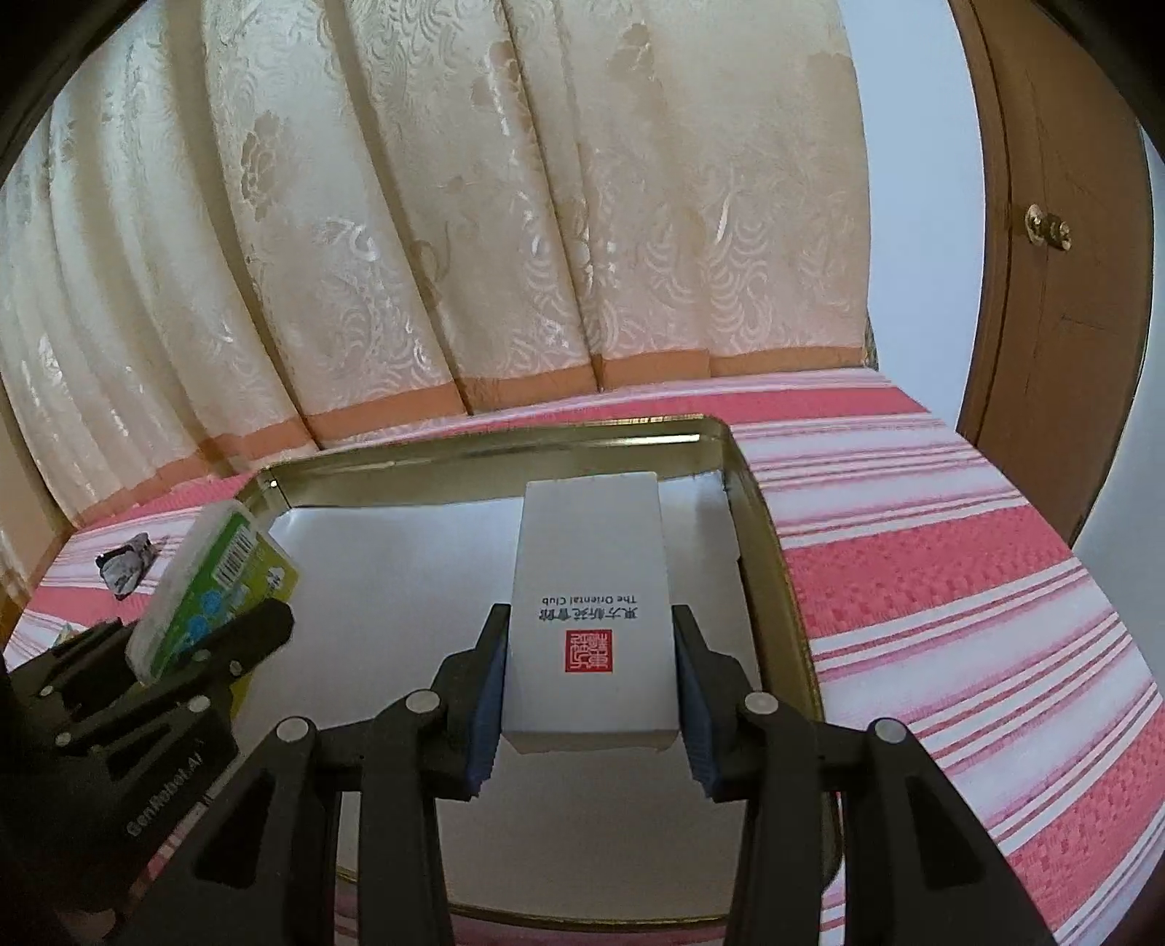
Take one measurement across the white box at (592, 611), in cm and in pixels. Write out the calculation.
True size ≈ 3.9 cm
Edges: (511, 613), (670, 610)
Apparent size = √((670 - 511)² + (613 - 610)²) = 159 px
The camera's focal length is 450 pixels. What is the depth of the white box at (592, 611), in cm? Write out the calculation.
Distance = focal length × true size / apparent size = 450 × 3.9 / 159 = 11.0 cm
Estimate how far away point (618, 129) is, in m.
0.214
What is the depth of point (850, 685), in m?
0.140
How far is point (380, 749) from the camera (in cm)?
6.2
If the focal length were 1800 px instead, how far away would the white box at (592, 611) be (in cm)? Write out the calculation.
Distance = focal length × true size / apparent size = 1800 × 3.9 / 159 = 44.2 cm
